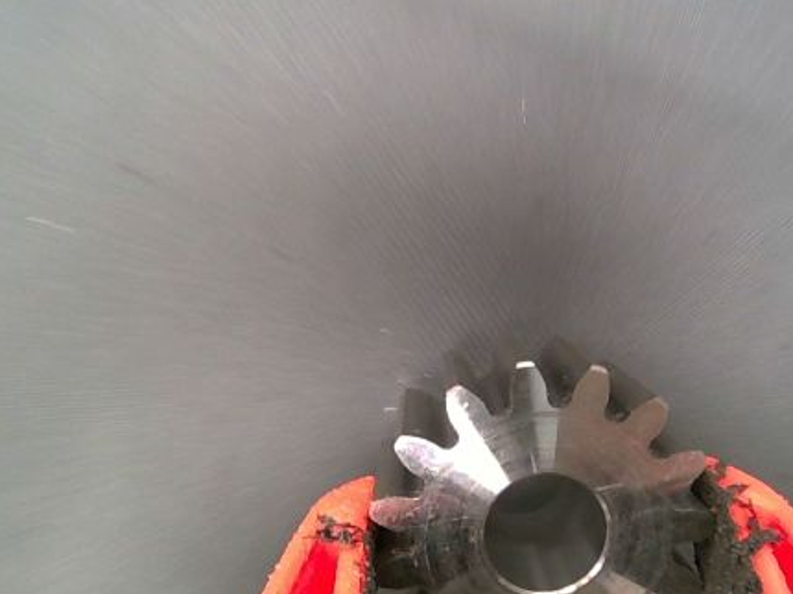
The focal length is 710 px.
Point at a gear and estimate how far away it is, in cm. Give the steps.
Position in the image: (487, 535)
Endpoints: (422, 482), (683, 574)
Span in the image = sqrt((683 - 422)^2 + (574 - 482)^2) = 277 px
Real span: about 3.4 cm
Depth = focal length * real span / span in the image = 710 * 3.4 / 277 = 8.7 cm
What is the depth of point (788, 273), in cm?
10.5
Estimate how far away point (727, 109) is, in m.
0.101
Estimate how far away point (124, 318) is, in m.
0.096
